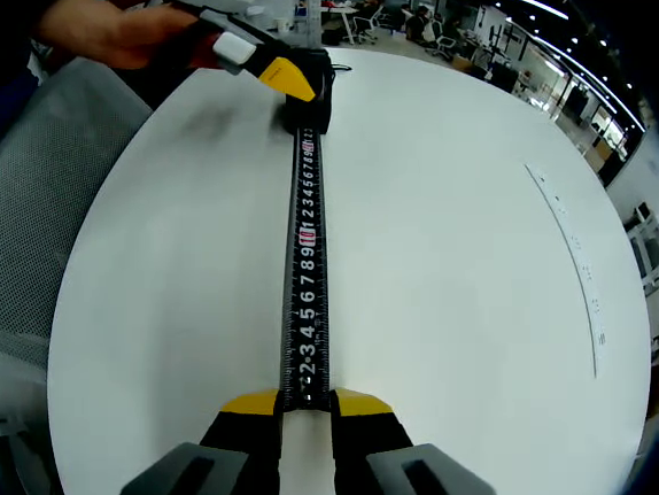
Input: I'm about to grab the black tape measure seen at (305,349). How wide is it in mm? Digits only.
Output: 22
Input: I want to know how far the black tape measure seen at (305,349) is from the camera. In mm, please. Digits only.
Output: 118
